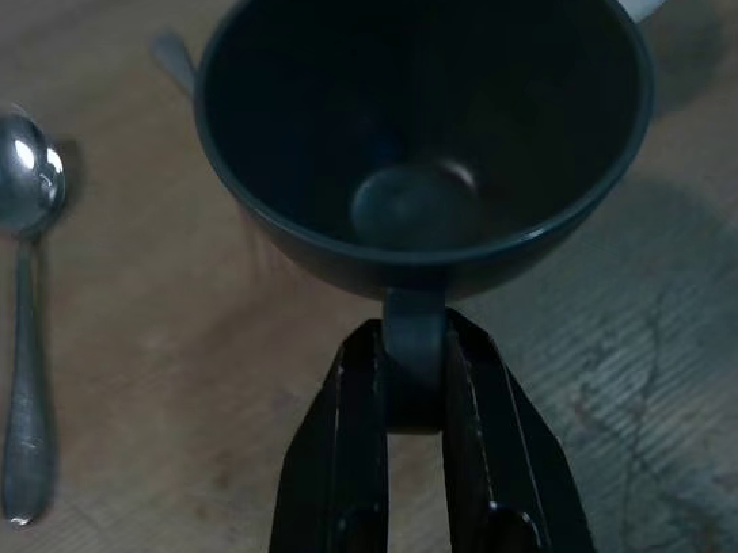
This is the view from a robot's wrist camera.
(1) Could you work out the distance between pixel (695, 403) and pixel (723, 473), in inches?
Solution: 0.8
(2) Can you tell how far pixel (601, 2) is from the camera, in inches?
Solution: 4.3
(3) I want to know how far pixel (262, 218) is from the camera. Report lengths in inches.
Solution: 3.6
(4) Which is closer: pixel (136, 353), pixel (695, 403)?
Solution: pixel (695, 403)
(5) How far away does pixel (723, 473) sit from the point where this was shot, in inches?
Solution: 6.3
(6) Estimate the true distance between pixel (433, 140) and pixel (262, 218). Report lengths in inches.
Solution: 3.4
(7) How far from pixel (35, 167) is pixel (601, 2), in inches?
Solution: 9.1
